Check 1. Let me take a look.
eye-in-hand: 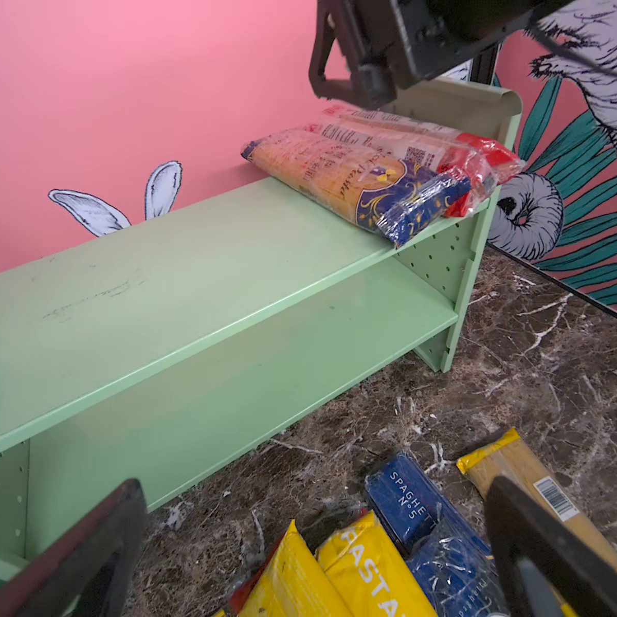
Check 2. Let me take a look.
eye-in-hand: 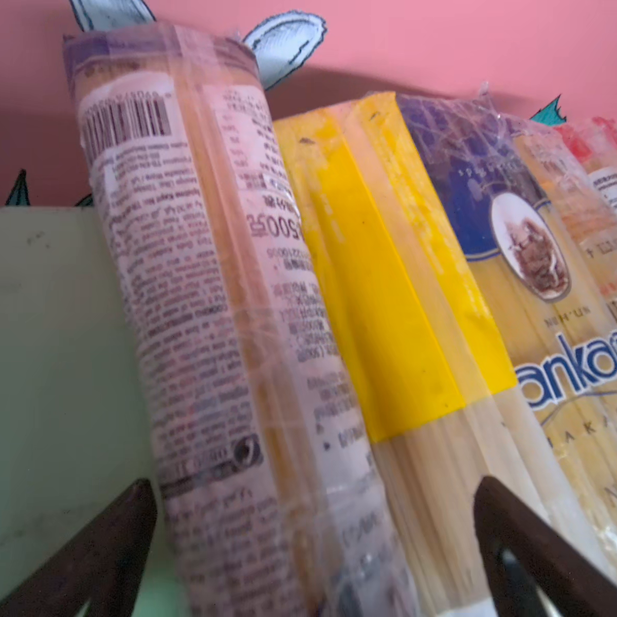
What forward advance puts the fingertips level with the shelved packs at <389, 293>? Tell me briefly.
5.6 centimeters.
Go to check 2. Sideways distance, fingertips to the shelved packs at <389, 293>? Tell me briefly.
Looks like 3.1 centimeters right.
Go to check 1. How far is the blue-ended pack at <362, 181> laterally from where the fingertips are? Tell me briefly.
My estimate is 4.7 centimeters right.
